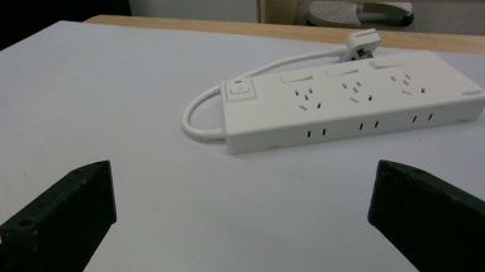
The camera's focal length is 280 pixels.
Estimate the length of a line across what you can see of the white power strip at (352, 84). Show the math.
Physical span ≈ 25.5 cm
Edges: (187, 108), (456, 70)
Span in the image = √((456 - 187)² + (108 - 70)²) = 272 px
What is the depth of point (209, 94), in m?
0.313
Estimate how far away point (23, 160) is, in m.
0.286
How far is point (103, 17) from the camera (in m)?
0.661
